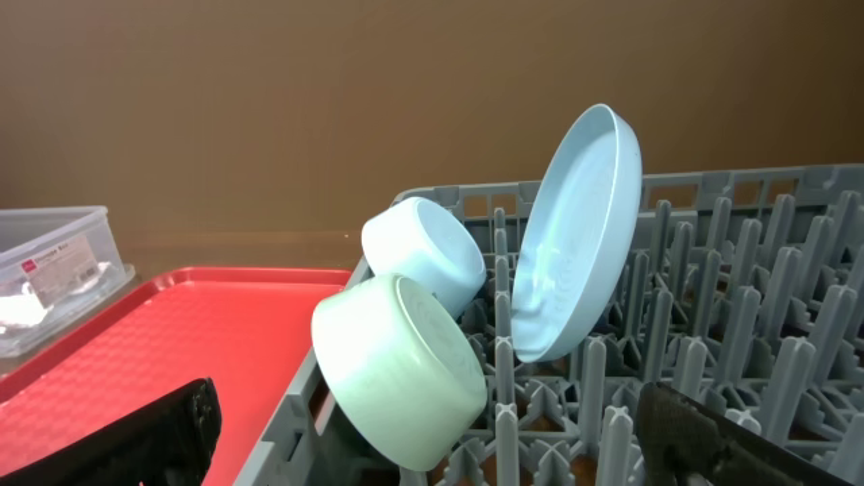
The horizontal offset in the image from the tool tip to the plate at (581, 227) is 0.118 m to the right.
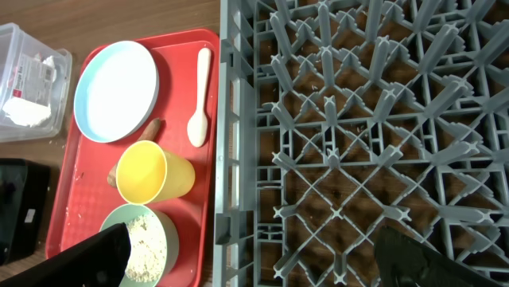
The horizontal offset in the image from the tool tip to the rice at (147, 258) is 0.150 m to the left.
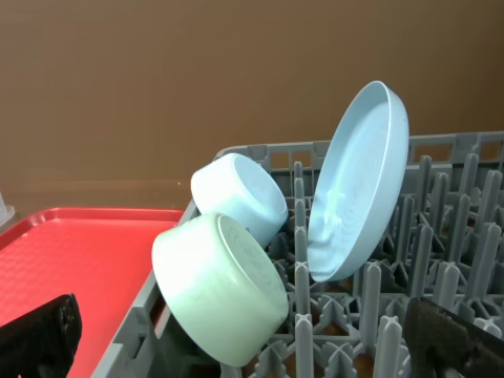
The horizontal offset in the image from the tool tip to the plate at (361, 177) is 0.118 m to the right.
